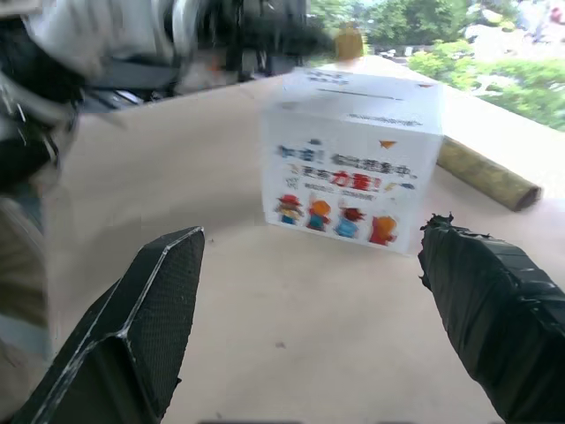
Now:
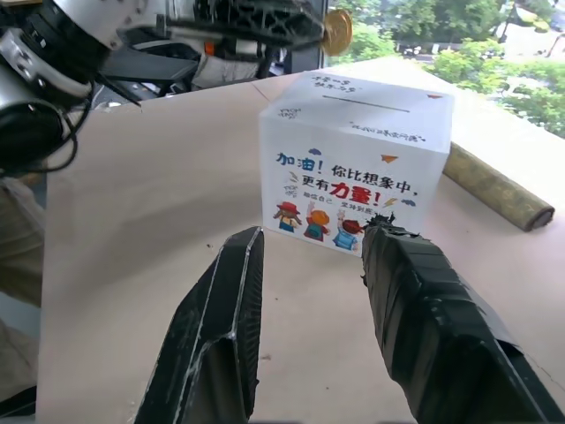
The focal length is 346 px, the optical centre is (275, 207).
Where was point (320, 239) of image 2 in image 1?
[322, 230]
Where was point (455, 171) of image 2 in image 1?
[445, 159]
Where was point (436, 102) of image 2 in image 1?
[427, 91]
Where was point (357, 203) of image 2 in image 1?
[358, 191]
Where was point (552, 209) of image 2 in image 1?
[538, 189]
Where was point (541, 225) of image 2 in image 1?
[529, 205]
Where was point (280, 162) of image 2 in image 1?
[280, 155]
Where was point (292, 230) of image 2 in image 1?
[294, 222]
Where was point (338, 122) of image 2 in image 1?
[336, 112]
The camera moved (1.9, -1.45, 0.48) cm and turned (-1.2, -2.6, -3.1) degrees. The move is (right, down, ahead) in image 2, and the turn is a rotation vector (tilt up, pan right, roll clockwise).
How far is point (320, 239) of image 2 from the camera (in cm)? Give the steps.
In image 1: (322, 230)
Lens distortion: small
Without the rotation = (322, 230) rotated by (1.2, 2.6, 3.1) degrees = (337, 226)
Parallax in x = 337 - 320 = 17 px
Pixels from centre = 337 - 275 = 62 px
Depth = (focal length × move right - pixels from centre × move ahead) / parallax = (346 × 1.9 - 62 × 0.48) / 17 = (657.4 - 29.76) / 17 = 627.64 / 17 = 36.9 cm
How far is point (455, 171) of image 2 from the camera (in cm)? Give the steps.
In image 1: (445, 159)
Lens distortion: small
Without the rotation = (445, 159) rotated by (1.2, 2.6, 3.1) degrees = (468, 160)
Parallax in x = 468 - 455 = 13 px
Pixels from centre = 468 - 275 = 193 px
Depth = (focal length × move right - pixels from centre × move ahead) / parallax = (346 × 1.9 - 193 × 0.48) / 13 = (657.4 - 92.64) / 13 = 564.76 / 13 = 43.4 cm
